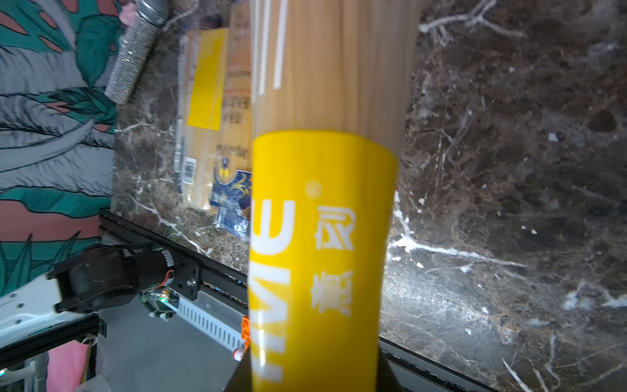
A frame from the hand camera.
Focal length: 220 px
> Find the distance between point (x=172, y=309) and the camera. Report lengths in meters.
0.446 meters
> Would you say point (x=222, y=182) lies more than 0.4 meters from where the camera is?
no
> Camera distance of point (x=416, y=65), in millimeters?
239 millimeters
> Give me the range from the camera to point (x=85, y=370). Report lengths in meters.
0.617 meters
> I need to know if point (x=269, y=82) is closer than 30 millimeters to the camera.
no
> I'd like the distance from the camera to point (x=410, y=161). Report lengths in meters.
0.244 meters
